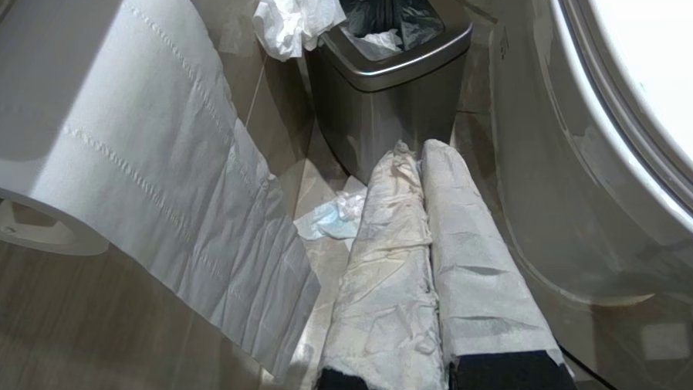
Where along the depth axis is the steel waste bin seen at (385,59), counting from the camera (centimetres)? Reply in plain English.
The z-distance from the camera to the steel waste bin seen at (385,59) is 56.9 centimetres.
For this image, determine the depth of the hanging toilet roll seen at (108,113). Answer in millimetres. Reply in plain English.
The range from the camera to the hanging toilet roll seen at (108,113) is 164 millimetres.
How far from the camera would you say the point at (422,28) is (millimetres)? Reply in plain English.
The depth of the point at (422,28) is 665 millimetres.
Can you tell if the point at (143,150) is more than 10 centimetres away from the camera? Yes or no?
yes
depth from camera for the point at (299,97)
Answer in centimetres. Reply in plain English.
The point at (299,97) sits 77.4 centimetres from the camera.
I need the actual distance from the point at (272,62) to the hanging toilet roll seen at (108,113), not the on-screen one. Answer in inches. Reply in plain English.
The estimated distance from the hanging toilet roll seen at (108,113) to the point at (272,62) is 19.6 inches.
